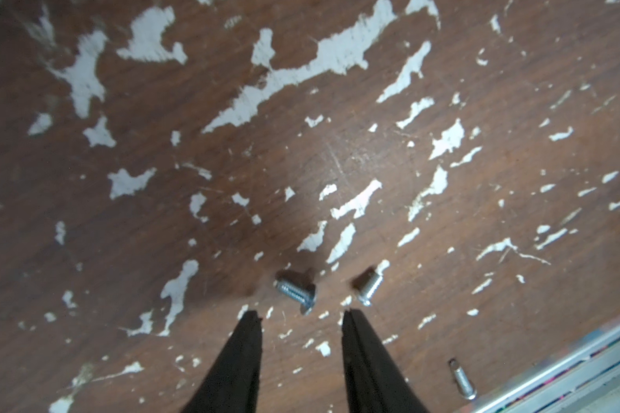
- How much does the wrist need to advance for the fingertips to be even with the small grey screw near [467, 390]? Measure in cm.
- Approximately 2 centimeters.
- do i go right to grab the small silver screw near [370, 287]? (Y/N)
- Y.
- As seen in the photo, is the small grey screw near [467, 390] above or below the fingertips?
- Below.
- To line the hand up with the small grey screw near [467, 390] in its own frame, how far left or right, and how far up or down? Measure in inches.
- Right by 4 inches; down by 3 inches.
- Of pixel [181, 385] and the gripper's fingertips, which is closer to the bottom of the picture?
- Pixel [181, 385].
